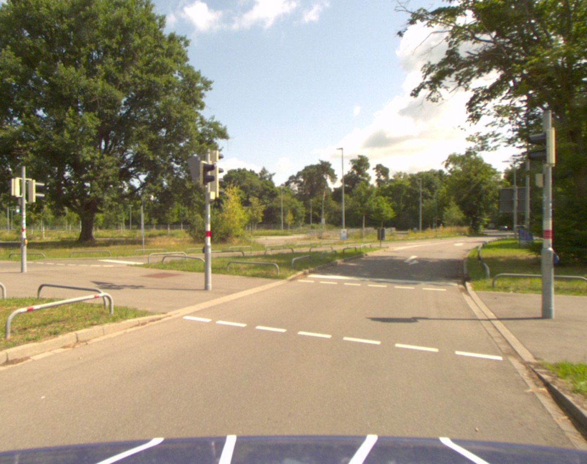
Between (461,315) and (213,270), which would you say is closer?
(461,315)

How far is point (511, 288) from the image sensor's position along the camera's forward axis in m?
11.9

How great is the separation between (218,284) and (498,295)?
7219 mm

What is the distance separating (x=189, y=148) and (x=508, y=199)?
96.3 feet

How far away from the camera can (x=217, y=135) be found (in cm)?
3297

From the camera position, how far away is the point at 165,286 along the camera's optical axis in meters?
11.3

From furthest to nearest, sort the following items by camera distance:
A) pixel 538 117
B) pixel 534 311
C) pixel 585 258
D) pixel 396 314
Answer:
pixel 538 117 → pixel 585 258 → pixel 534 311 → pixel 396 314

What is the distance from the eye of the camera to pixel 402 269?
684 inches

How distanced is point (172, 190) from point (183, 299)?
2131 cm

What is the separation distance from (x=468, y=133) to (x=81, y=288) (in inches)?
743

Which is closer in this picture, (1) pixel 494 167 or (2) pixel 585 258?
(2) pixel 585 258

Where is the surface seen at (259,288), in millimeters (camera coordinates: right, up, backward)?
(-1090, -1612, -11861)

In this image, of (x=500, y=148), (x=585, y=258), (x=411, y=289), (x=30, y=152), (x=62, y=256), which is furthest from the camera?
(x=30, y=152)

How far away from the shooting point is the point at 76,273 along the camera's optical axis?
1351 cm

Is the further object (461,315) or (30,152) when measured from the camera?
(30,152)

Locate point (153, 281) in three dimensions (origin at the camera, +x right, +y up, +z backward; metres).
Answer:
(-4.33, -1.49, -12.09)

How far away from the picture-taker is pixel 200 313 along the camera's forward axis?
8.05 meters

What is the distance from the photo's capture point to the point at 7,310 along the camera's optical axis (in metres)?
6.98

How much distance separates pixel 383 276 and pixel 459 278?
2439 millimetres

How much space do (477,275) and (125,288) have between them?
11126 mm

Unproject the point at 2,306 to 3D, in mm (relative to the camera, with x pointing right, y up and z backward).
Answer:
(-5660, -1457, -7293)

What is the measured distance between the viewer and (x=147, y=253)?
22.5 meters

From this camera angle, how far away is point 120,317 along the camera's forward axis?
6982mm
